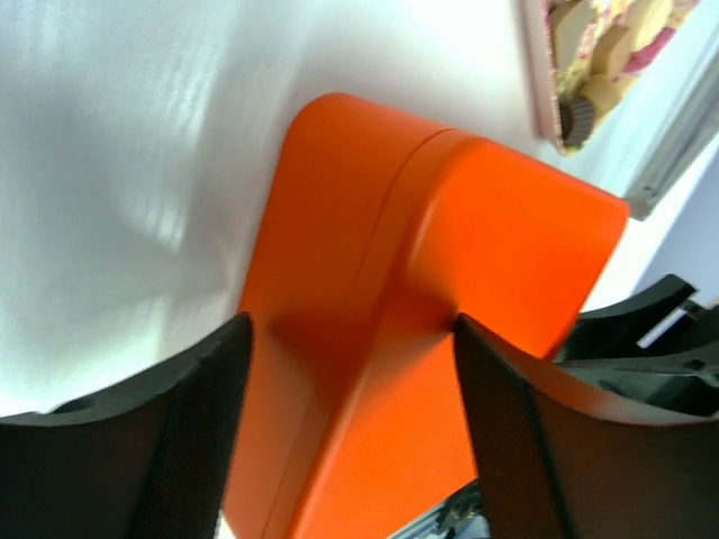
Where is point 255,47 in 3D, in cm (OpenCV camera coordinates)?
(-3.1, -6.5, 12.8)

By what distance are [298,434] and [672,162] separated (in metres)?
0.447

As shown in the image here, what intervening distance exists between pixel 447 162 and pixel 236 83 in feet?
0.219

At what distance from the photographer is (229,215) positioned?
148 mm

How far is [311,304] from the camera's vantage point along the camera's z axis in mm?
138

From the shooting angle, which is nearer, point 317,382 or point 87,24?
point 87,24

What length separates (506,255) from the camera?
15.1 cm

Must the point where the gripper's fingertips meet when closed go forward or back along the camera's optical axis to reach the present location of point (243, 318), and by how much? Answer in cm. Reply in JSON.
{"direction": "back", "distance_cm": 2.3}

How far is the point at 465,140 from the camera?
0.118 m

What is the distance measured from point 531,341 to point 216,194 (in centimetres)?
15.8

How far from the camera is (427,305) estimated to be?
132 millimetres

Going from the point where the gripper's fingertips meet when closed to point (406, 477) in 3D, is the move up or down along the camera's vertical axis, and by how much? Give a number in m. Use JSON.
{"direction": "down", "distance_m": 0.069}

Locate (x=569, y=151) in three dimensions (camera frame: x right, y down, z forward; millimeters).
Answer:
(121, -70, 253)

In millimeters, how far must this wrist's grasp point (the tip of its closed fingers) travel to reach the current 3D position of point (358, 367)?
25

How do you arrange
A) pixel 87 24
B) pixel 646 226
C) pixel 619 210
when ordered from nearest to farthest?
pixel 87 24
pixel 619 210
pixel 646 226

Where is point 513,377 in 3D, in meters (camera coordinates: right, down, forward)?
(0.032, 0.022, 0.092)

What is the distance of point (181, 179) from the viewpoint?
131mm

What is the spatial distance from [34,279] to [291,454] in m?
0.091

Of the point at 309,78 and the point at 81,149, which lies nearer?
the point at 81,149

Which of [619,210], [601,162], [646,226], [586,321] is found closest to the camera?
[619,210]

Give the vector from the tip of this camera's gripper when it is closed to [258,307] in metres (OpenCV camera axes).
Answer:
(-0.033, -0.006, 0.007)

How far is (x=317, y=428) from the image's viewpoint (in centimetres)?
13.6

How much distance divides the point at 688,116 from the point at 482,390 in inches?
18.69

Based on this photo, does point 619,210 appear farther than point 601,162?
No

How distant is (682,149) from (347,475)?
45.4 cm

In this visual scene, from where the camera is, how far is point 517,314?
0.182 metres

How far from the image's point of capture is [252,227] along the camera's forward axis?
0.156m
